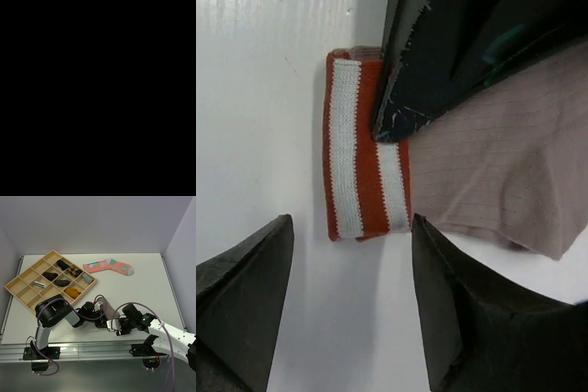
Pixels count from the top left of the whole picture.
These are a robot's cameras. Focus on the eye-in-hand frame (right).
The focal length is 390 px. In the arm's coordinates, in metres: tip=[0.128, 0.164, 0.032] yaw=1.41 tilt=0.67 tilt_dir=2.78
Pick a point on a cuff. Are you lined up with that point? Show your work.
Cuff: at (362, 150)
Going straight down, the gripper lands at: (348, 216)
Offset right in the picture ≈ 0.006 m
Offset up in the picture ≈ 0.027 m
Picture right, in the arm's axes = (cos(yaw), sin(yaw)) = (cos(1.41), sin(1.41)) = (0.160, 0.987)
Picture up, in the arm's axes = (-sin(yaw), cos(yaw)) = (-0.987, 0.160)
Move = offset right × picture right + offset up × picture up = 0.006 × (0.160, 0.987) + 0.027 × (-0.987, 0.160) = (-0.026, 0.010) m
Target = tip + move = (0.128, 0.164) + (-0.026, 0.010) = (0.102, 0.174) m
Length of the move = √((-0.026)² + 0.010²) = 0.028 m
Lined up (within 0.02 m)? 0.028 ≥ 0.02, so no
